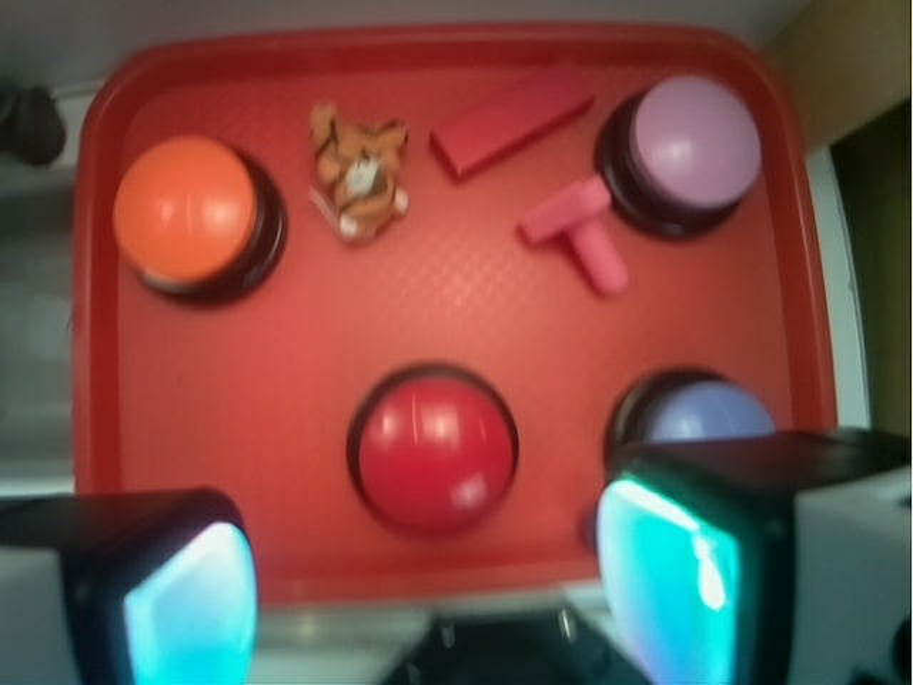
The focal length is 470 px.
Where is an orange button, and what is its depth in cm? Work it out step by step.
Position in the image: (186, 203)
Opposite edges: (114, 209), (256, 209)
Span in the image = 256 − 114 = 142 px
Physical span ≈ 7.1 cm
Distance = focal length × physical span ÷ span in the image = 470 × 7.1 ÷ 142 = 23.5 cm
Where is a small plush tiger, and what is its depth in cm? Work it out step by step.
Position in the image: (360, 156)
Opposite edges: (358, 124), (361, 241)
Span in the image = √((361 − 358)² + (241 − 124)²) = 117 px
Physical span ≈ 5.9 cm
Distance = focal length × physical span ÷ span in the image = 470 × 5.9 ÷ 117 = 23.7 cm
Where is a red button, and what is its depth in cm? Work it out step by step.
Position in the image: (435, 443)
Opposite edges: (435, 373), (435, 533)
Span in the image = 533 − 373 = 160 px
Physical span ≈ 7.8 cm
Distance = focal length × physical span ÷ span in the image = 470 × 7.8 ÷ 160 = 22.9 cm
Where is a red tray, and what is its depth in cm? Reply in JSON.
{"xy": [236, 398], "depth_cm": 24.7}
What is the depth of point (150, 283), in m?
0.235
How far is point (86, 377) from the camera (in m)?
0.232
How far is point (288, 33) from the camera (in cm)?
24.8
